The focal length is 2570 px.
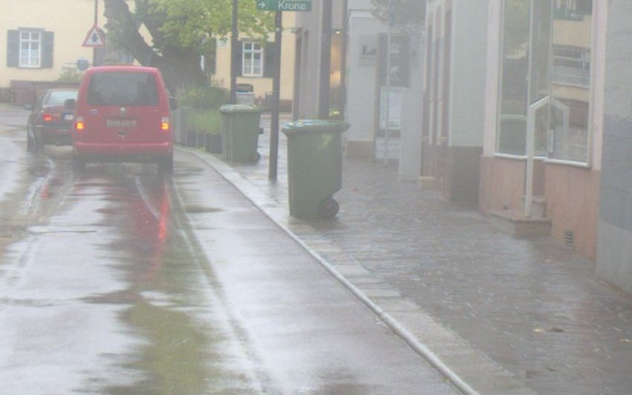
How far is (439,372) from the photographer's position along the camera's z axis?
533 inches

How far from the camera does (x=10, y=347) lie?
49.0 feet

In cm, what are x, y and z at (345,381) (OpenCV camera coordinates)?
(15, 94, 1334)

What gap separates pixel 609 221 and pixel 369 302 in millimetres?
4145

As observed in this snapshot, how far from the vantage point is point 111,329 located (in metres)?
15.7

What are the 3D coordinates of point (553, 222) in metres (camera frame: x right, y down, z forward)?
(2.19, 0.23, 23.99)

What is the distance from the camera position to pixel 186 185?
142 feet

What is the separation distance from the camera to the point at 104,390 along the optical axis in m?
12.3

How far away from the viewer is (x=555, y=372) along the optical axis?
13282 millimetres

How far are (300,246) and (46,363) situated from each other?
9941mm

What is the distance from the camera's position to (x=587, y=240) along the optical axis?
2292 centimetres

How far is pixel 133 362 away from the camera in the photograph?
44.7 feet

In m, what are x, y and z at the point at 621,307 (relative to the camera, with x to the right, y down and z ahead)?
(2.08, 0.74, 17.74)

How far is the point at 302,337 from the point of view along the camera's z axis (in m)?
15.4
